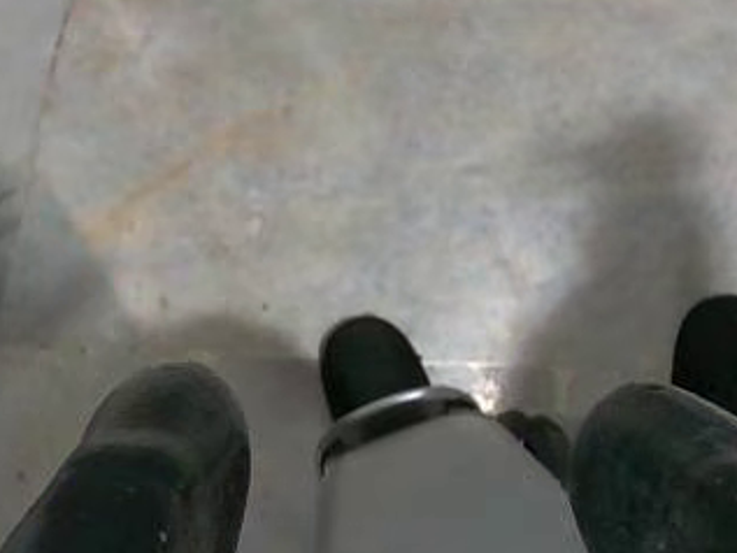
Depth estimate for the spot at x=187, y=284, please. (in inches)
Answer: The depth is 25.7 in.
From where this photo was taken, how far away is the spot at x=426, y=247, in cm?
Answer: Approximately 66.7 cm.
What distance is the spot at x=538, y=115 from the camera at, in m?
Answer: Roughly 0.681 m.
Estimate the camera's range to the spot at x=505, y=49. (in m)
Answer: It's 0.683 m away.
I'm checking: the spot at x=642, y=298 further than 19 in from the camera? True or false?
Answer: True
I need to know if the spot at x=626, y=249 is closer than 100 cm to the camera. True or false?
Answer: True
